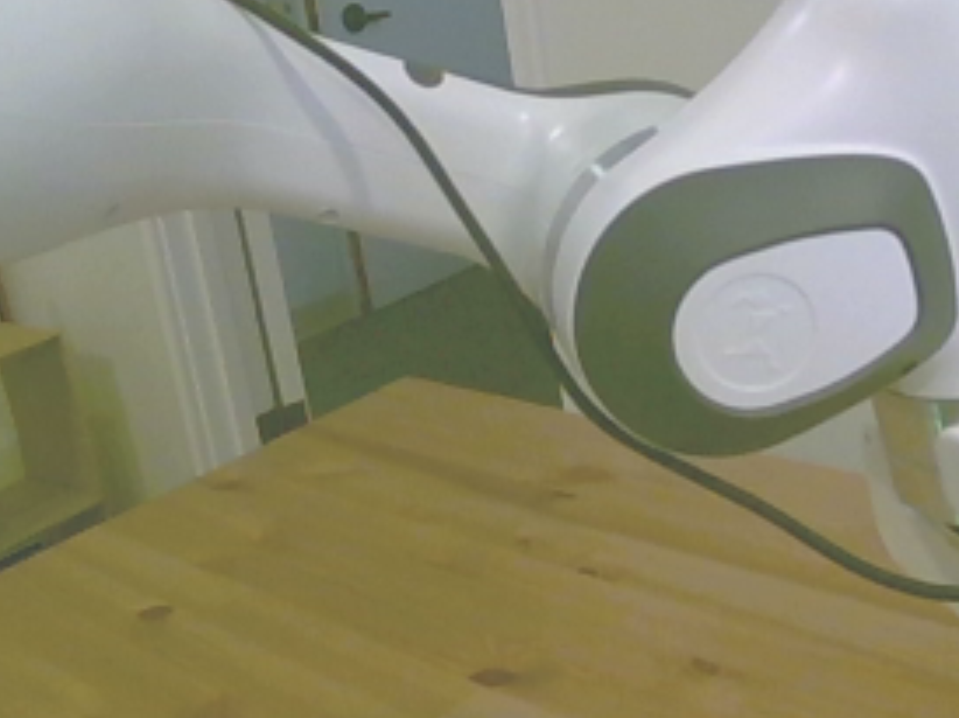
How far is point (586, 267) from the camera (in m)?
0.378
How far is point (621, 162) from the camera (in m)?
0.399
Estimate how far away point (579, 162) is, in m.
0.433
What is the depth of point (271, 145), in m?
0.445
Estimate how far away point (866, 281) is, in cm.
37.3
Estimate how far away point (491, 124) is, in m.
0.475
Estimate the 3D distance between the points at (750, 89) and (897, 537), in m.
0.235
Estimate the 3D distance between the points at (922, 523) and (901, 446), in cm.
9.1
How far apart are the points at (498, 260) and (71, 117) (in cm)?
17.6
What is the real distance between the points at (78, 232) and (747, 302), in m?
0.186
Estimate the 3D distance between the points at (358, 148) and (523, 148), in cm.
5.7
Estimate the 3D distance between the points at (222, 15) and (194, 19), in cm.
1.8
